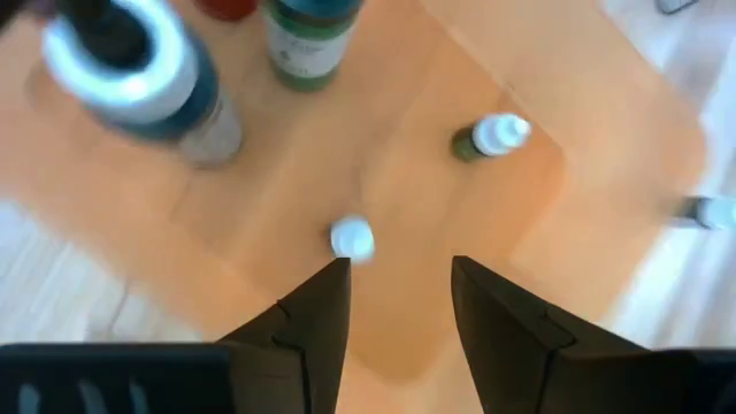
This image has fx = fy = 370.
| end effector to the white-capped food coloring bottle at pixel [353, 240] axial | 5.9cm |
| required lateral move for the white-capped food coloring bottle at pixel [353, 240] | Left |
